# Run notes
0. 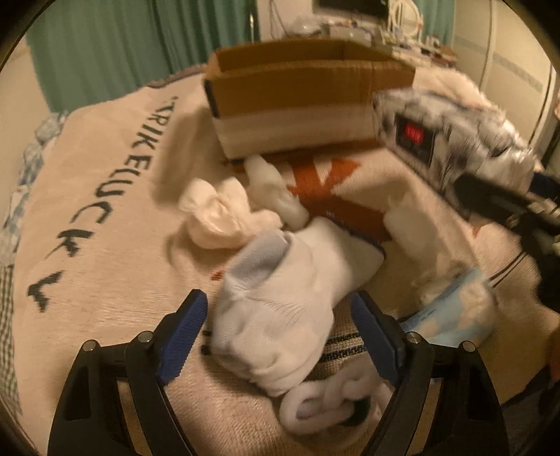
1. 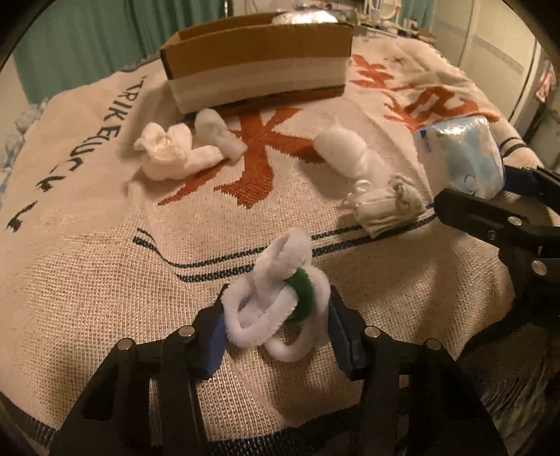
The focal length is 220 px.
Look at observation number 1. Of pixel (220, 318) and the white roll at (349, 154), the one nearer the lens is pixel (220, 318).
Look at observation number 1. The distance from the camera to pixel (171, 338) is 2.7 in.
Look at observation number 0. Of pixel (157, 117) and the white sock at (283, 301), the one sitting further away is pixel (157, 117).
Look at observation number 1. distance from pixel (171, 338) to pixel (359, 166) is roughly 6.0 in
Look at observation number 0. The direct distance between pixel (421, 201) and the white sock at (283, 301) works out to 6.7 in.
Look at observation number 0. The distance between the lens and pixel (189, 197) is 5.9 in.
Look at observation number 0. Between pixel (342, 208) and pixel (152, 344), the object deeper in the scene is pixel (342, 208).
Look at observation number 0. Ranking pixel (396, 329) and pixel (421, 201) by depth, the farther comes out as pixel (421, 201).
